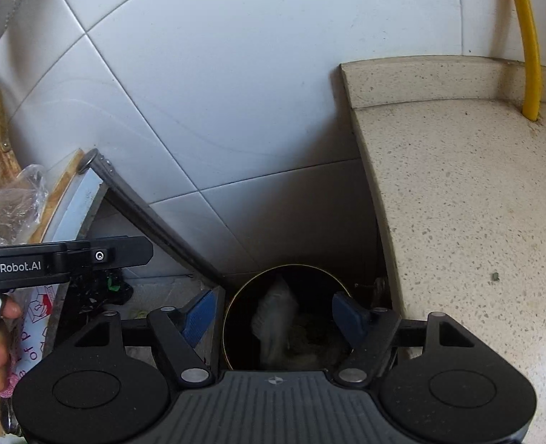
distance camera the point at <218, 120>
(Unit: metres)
0.251 metres
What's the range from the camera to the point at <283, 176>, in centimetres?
31.2 centimetres
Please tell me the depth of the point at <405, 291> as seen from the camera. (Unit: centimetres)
11.7 centimetres
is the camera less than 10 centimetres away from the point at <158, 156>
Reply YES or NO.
NO
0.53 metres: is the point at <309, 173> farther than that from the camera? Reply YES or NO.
NO
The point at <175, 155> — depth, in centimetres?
28.8 centimetres
